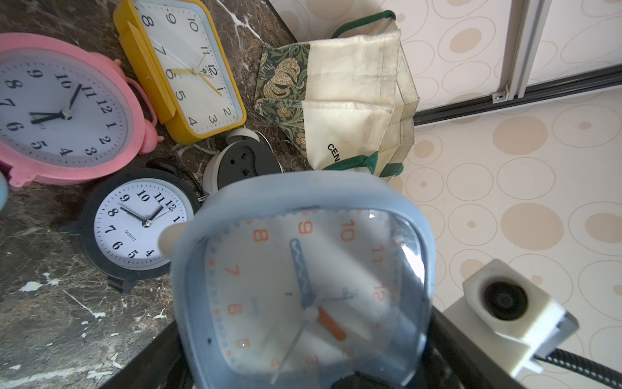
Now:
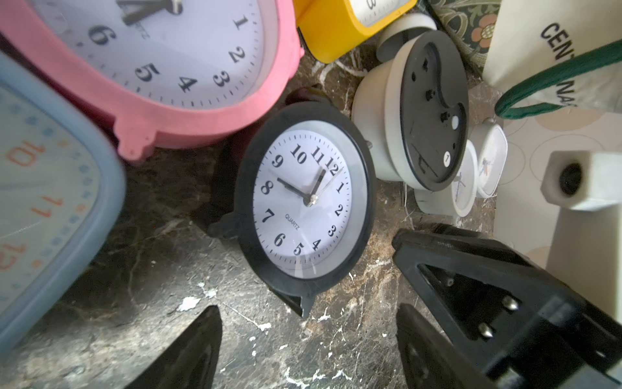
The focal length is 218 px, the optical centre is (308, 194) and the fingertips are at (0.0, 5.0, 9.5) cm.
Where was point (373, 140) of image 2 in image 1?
[209, 194]
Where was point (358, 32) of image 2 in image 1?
[193, 136]
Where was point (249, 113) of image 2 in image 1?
[102, 171]
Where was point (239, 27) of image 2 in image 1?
[109, 127]
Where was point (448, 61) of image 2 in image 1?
[261, 156]
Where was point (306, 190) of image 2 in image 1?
[146, 217]
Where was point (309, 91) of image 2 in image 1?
[163, 160]
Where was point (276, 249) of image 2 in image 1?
[113, 251]
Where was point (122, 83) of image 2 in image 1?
[21, 149]
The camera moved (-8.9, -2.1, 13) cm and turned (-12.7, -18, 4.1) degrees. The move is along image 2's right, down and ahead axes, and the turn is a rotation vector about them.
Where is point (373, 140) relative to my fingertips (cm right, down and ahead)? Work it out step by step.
In image 1: (209, 194)
Lens distortion: small
Corrected for the turn = (209, 194) rotated by (12.7, 18, -4.1) degrees = (281, 151)
Disparity in x = 281 - 373 = -92 px
Pixels from centre = 281 - 308 = -27 px
Depth = (focal length * move right - pixels from centre * move ahead) / disparity = (218 * (-8.9) - (-27) * 13) / (-92) = (-1940.2 - (-351)) / (-92) = -1589.2 / (-92) = 17.3 cm
Right of the camera ~ 5.1 cm
Down from the camera ~ -4.0 cm
Offset = (right, down, depth) - fingertips = (5.1, -4.0, 17.3) - (0.0, 5.0, 9.5) = (5.1, -9.0, 7.8) cm
Between the fingers? no
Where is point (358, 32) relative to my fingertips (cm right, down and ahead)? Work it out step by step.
In image 1: (193, 136)
Lens distortion: small
Corrected for the turn = (193, 136) rotated by (12.7, 18, -4.1) degrees = (260, 96)
Disparity in x = 260 - 358 = -98 px
Pixels from centre = 260 - 308 = -48 px
Depth = (focal length * move right - pixels from centre * move ahead) / disparity = (218 * (-8.9) - (-48) * 13) / (-98) = (-1940.2 - (-624)) / (-98) = -1316.2 / (-98) = 13.4 cm
Right of the camera ~ 3.1 cm
Down from the camera ~ -9.3 cm
Offset = (right, down, depth) - fingertips = (3.1, -9.3, 13.4) - (0.0, 5.0, 9.5) = (3.1, -14.3, 3.9) cm
Between the fingers? no
